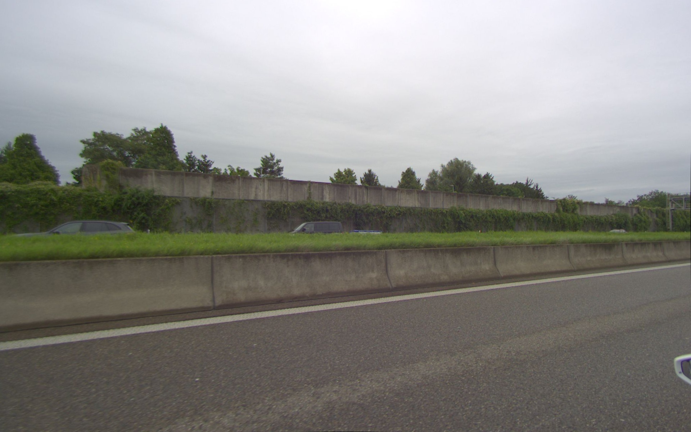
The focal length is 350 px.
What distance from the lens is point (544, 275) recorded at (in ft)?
30.8

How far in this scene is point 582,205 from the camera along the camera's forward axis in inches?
2662

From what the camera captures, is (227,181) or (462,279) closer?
(462,279)

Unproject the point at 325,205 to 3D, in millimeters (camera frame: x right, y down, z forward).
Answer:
(-2401, -1369, 38491)

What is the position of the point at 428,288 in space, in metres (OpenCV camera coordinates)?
(1.74, 1.45, 7.68)

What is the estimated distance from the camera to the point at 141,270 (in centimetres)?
526

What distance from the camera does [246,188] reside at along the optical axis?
35.2 meters

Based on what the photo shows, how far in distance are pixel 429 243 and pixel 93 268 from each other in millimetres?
6524

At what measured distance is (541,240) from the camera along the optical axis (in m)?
10.8

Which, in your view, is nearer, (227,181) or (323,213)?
(227,181)

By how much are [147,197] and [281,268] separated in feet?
93.3

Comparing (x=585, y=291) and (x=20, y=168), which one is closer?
(x=585, y=291)

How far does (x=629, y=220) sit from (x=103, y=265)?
9564cm

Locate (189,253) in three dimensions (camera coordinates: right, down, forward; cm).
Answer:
(-254, 54, 570)

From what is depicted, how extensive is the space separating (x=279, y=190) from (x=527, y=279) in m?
30.8

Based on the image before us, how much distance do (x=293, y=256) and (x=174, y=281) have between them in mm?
1994

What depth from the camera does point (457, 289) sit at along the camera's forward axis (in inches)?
288

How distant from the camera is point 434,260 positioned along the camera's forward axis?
27.1 ft

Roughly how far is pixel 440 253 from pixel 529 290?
199 centimetres

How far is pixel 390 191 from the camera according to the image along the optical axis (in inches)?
1744

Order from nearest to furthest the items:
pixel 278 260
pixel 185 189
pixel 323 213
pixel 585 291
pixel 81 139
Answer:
pixel 278 260
pixel 585 291
pixel 185 189
pixel 323 213
pixel 81 139

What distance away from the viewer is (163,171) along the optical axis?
31528mm

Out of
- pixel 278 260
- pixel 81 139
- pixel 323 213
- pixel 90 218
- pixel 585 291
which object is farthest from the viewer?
pixel 81 139
